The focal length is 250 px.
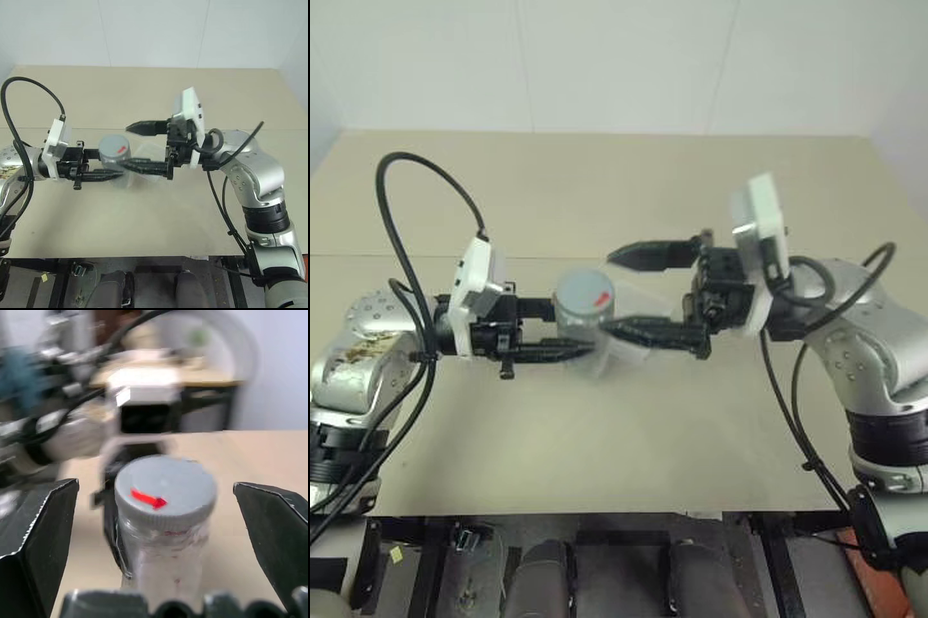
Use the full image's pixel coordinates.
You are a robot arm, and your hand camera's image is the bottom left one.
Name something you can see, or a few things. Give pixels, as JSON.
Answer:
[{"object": "ribbed grey lid", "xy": [166, 490]}]

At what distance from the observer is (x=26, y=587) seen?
2.31 inches

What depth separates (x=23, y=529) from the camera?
5.9cm

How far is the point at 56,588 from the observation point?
0.242ft

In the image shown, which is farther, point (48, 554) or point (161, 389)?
point (161, 389)

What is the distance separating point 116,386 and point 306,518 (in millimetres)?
143

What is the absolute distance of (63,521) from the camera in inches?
3.17

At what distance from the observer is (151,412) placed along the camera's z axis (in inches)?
7.29

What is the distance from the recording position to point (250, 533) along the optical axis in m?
0.096

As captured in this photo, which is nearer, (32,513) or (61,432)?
(32,513)

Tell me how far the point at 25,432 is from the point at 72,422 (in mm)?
58

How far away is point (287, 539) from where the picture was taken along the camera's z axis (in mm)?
73

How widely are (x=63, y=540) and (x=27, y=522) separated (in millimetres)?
23

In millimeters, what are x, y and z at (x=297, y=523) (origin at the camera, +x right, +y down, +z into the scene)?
(38, 16, 70)

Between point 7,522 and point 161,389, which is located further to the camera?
point 161,389

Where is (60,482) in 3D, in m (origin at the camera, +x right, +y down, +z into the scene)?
(-0.034, 0.007, 0.090)

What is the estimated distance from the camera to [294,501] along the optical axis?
7.5 centimetres

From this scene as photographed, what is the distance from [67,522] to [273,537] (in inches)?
2.63
